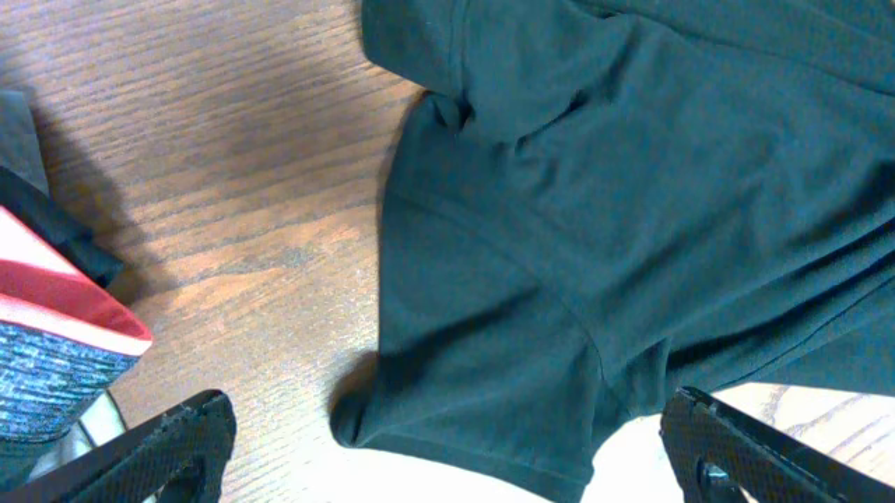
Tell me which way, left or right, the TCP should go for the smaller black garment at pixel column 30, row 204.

Left

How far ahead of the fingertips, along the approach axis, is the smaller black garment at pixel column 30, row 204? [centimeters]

10.1 centimetres

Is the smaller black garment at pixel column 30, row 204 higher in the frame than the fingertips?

Yes

